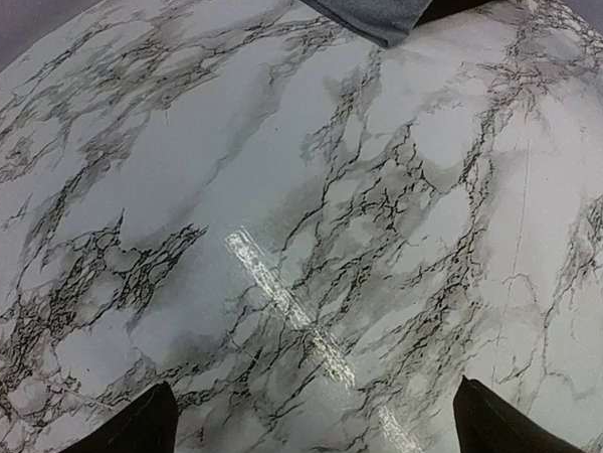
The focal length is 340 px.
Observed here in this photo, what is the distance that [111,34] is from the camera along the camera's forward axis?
0.835 ft

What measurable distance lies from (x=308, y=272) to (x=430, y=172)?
0.331 feet

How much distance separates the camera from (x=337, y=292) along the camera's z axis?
0.178 meters

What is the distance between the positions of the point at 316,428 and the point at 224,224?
4.80 inches

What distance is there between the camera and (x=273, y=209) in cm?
19.4

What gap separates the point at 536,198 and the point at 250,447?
240 millimetres

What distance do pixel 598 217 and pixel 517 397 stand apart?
0.157 metres

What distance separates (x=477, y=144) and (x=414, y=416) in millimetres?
182

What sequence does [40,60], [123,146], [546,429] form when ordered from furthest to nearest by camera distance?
[40,60] → [123,146] → [546,429]

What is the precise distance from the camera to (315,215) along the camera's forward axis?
193mm

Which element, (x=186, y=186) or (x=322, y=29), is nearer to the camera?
(x=186, y=186)

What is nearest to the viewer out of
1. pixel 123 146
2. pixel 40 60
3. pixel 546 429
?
pixel 546 429

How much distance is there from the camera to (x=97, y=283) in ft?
0.582

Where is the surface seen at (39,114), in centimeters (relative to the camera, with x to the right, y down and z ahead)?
(-22.8, -9.7, 22.4)

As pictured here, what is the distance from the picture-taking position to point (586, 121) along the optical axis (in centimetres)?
23.0

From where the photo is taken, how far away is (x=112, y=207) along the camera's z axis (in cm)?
19.4

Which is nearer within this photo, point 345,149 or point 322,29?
point 345,149

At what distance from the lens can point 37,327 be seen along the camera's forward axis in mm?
166

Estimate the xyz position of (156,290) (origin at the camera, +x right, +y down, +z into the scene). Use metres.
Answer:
(-0.082, 0.036, 0.177)

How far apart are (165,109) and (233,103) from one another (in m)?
0.051

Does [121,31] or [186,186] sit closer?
[186,186]

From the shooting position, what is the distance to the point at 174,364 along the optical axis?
16.3 cm

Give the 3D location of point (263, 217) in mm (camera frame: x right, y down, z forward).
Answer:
(-21, -5, 192)
